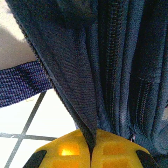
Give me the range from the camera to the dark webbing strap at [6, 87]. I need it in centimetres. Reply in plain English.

The range from the camera to the dark webbing strap at [6, 87] is 8.9 centimetres.

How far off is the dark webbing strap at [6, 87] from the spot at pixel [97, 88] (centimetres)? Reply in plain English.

In the real scene, the spot at pixel [97, 88] and the dark webbing strap at [6, 87] are separated by 5.9 centimetres, point to point.

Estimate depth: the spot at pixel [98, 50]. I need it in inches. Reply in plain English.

In this image, the depth of the spot at pixel [98, 50] is roughly 3.3 inches.

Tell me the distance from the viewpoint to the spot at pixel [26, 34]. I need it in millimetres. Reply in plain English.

The spot at pixel [26, 34] is at a depth of 49 millimetres.

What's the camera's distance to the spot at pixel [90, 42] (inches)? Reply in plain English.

Seen from the camera, the spot at pixel [90, 42] lies at a depth of 3.2 inches.

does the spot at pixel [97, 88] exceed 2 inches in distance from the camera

yes

